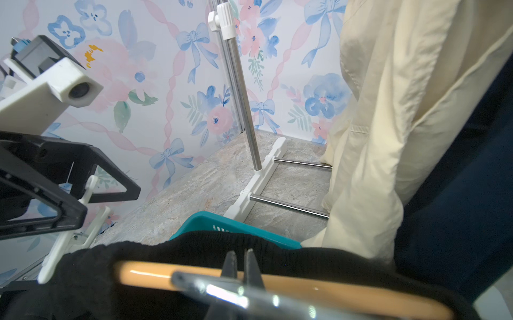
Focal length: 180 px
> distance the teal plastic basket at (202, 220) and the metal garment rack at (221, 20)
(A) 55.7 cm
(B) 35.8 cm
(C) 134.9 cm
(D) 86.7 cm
B
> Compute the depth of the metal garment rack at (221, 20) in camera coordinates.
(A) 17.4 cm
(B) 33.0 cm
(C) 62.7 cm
B
